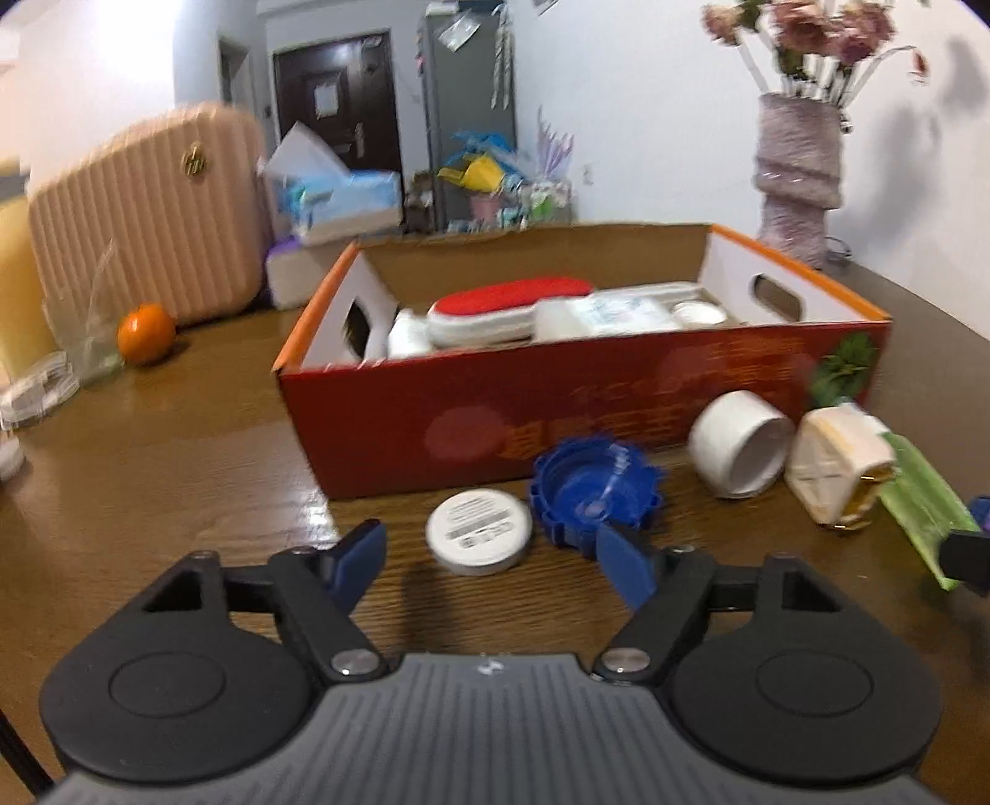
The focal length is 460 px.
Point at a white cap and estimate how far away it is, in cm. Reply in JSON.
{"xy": [479, 532], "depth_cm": 17.6}
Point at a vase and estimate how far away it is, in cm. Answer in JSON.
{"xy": [799, 152], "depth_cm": 41.7}
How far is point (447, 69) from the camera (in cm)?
225.0
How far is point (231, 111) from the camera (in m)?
0.34
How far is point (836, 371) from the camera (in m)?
0.20
